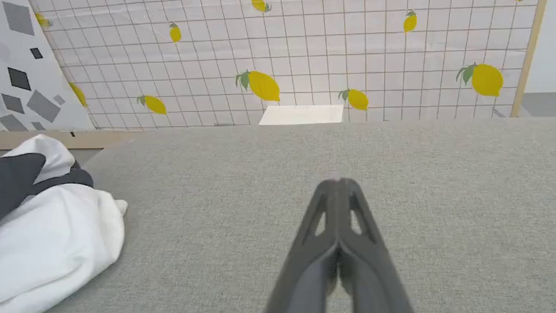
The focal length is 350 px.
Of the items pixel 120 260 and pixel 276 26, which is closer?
pixel 120 260

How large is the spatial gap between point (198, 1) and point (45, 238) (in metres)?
0.776

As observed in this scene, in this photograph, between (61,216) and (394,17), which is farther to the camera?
(394,17)

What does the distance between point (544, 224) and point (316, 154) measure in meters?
0.234

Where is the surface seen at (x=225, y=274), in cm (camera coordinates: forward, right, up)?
(28.0, -4.1, -9.2)

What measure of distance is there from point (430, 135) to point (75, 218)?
363 millimetres

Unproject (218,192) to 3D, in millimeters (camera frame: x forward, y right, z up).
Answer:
(372, -61, -37)

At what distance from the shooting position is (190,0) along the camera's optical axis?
0.917 meters

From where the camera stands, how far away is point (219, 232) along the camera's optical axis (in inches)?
12.62

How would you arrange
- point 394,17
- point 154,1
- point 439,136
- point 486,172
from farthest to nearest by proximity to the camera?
point 154,1 > point 394,17 > point 439,136 > point 486,172

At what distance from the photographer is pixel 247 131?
48.0 cm

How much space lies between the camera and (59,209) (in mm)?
302

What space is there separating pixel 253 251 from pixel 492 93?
866 mm

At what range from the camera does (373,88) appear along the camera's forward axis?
950mm

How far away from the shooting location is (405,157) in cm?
37.3

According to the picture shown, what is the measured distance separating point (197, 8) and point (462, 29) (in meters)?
0.661

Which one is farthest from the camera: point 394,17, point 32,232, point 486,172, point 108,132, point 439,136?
point 108,132

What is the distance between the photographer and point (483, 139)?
379mm

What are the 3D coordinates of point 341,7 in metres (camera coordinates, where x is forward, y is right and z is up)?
(0.848, 0.153, 0.363)

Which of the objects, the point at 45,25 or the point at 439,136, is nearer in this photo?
the point at 439,136

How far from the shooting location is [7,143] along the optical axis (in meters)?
1.329

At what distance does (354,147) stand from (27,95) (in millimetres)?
1183

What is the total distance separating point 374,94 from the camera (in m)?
0.956
